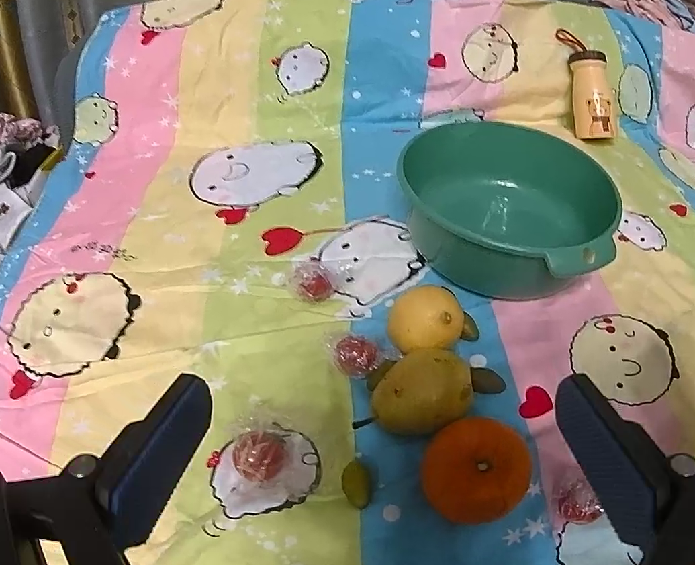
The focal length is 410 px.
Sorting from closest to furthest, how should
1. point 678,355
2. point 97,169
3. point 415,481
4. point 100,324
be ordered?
point 415,481
point 678,355
point 100,324
point 97,169

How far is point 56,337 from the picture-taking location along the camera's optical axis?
1.036 feet

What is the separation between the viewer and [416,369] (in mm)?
242

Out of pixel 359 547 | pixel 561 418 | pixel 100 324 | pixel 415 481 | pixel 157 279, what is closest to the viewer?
pixel 561 418

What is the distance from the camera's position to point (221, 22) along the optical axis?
1.628 ft

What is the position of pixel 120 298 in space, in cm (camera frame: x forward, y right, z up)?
(35.1, -21.8, -1.8)

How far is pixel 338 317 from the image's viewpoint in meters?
0.331

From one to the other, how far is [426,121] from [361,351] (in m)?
0.423

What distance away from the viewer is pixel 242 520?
0.213 meters

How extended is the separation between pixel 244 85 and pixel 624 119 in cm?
63.4

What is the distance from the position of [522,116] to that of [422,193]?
318 mm

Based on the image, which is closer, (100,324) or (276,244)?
(100,324)

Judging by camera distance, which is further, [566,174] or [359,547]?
[566,174]

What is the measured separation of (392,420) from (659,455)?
0.617ft

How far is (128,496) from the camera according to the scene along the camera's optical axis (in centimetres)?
6.6

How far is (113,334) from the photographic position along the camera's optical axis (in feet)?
1.060

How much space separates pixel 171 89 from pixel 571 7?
2.173 ft

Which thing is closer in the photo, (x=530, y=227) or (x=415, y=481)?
(x=415, y=481)

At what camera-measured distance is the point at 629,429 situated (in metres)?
0.073

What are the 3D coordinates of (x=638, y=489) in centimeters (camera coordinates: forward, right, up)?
(5.8, 5.5, -4.2)

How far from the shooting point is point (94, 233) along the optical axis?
0.414m

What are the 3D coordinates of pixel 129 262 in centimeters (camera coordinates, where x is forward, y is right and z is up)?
(38.4, -22.7, 1.8)

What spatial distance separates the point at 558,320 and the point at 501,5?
46.8cm
